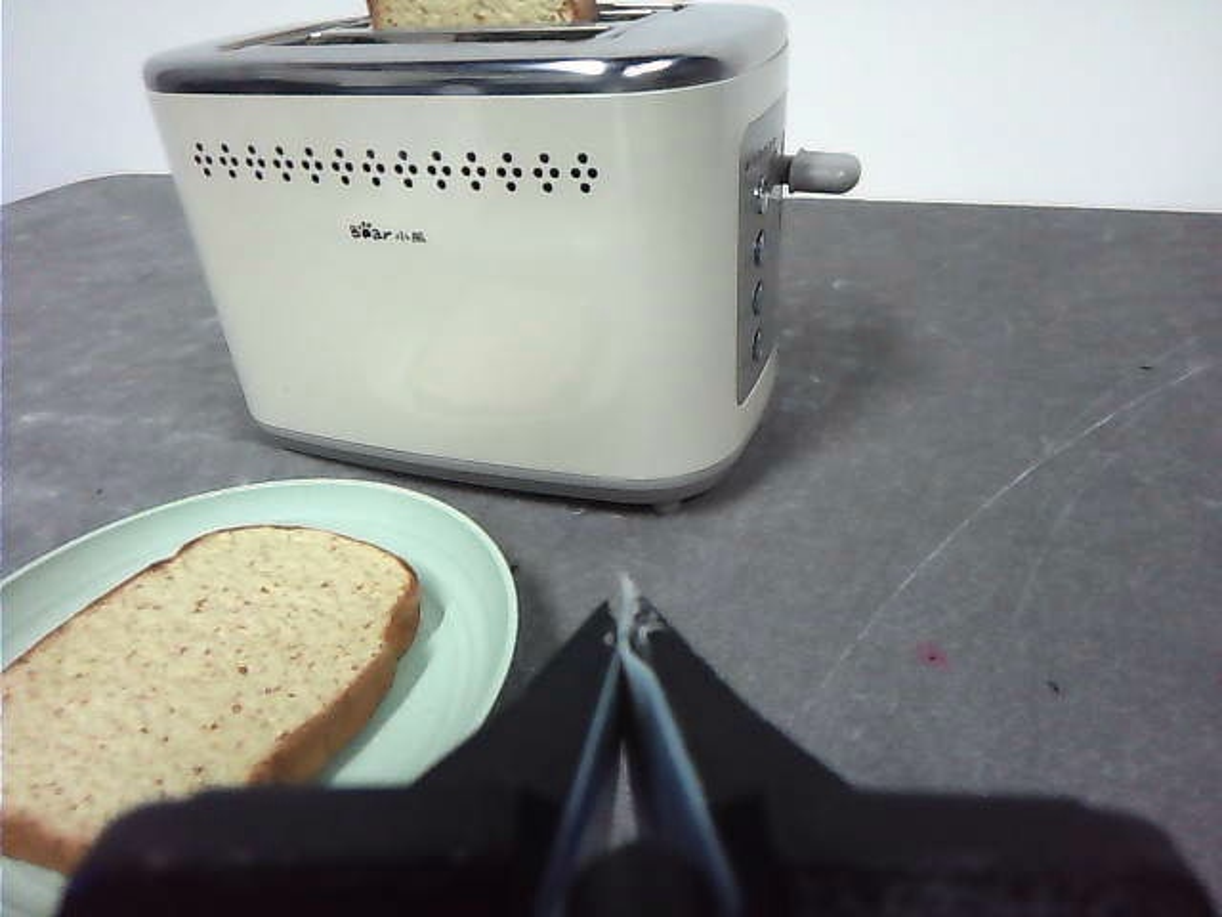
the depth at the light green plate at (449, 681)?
290 mm.
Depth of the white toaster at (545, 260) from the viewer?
308 mm.
